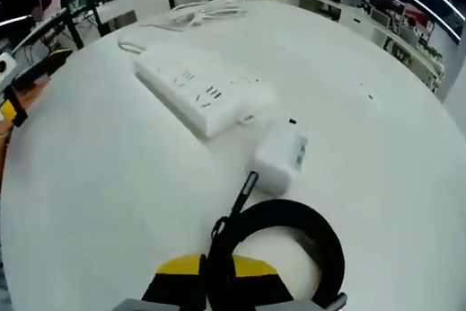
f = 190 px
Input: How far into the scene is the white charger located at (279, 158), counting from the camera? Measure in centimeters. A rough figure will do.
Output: 12 centimeters
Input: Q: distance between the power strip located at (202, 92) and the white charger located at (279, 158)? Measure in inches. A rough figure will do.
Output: 4 inches
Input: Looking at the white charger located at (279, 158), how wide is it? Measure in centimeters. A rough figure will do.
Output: 3 centimeters
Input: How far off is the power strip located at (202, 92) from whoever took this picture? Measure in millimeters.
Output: 171 millimeters
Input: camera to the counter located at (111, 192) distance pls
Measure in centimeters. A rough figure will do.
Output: 15 centimeters
